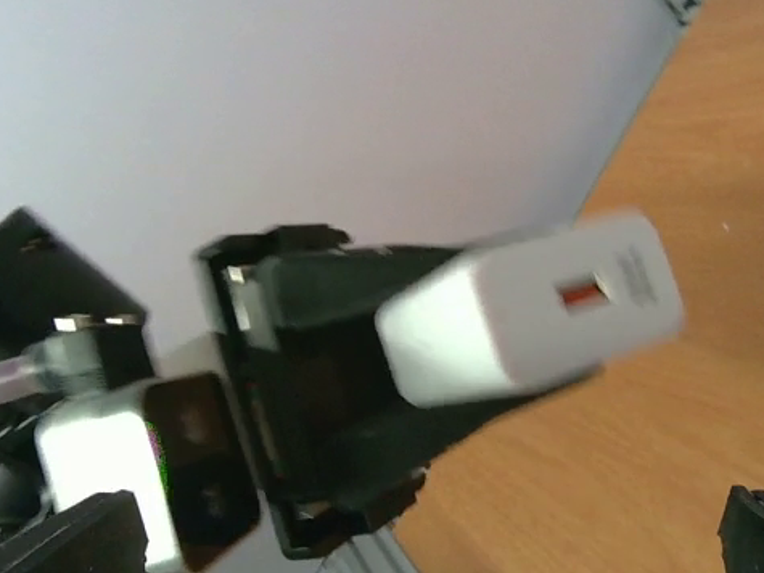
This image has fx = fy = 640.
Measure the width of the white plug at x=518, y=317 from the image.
2.9cm
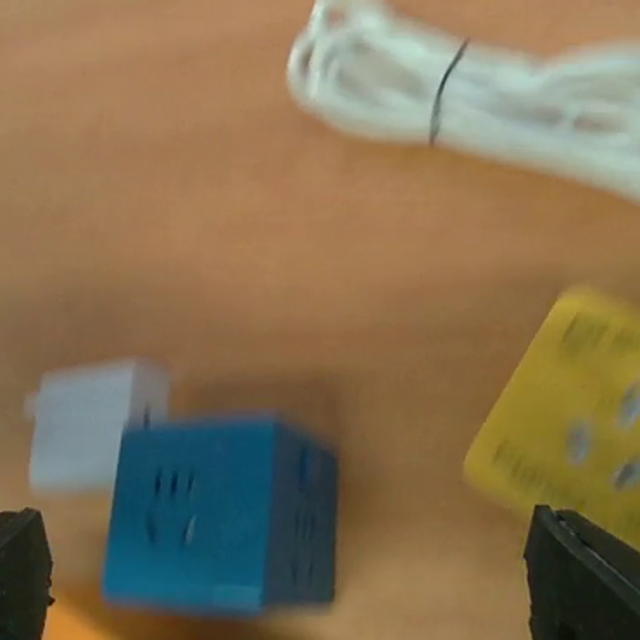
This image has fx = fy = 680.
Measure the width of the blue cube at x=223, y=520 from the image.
7.8cm
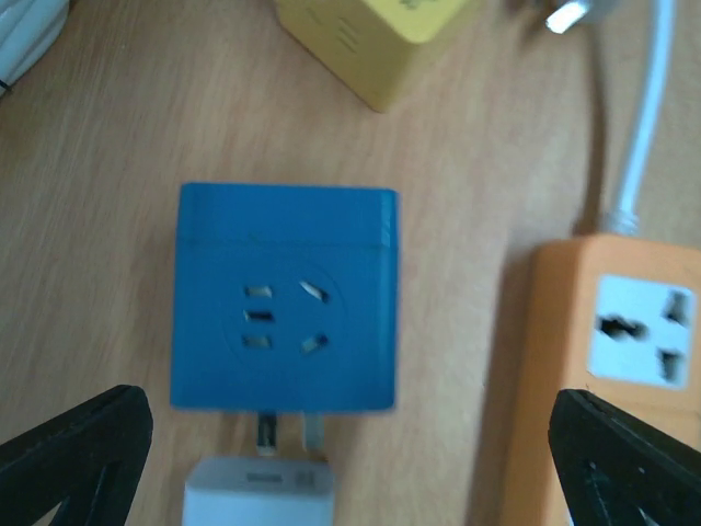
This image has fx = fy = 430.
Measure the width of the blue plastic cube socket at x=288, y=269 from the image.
5.6cm
